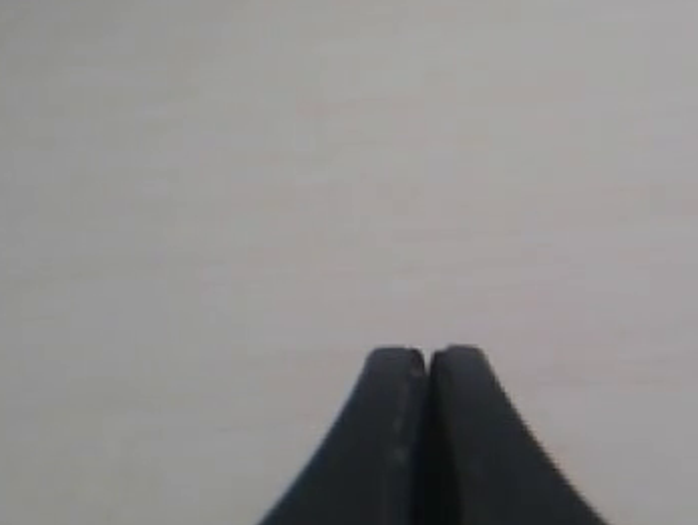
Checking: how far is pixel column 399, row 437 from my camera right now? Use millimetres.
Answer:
95 millimetres
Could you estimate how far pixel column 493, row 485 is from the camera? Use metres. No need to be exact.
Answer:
0.09 metres
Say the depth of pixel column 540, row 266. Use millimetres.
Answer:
394 millimetres
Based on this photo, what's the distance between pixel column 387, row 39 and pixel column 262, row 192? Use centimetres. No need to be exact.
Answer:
15 centimetres
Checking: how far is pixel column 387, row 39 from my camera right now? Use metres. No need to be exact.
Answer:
0.56 metres
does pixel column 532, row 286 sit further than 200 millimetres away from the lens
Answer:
Yes
